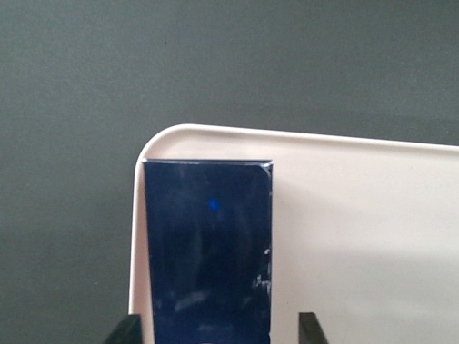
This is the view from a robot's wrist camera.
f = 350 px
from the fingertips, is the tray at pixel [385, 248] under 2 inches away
no
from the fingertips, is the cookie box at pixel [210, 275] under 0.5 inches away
no
